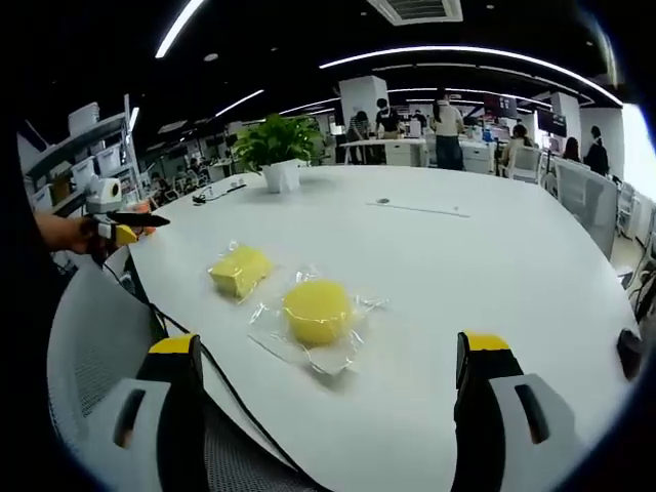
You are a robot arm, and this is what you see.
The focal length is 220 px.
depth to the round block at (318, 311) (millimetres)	230
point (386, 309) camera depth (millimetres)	267
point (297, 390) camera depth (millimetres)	181
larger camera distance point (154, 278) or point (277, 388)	point (154, 278)
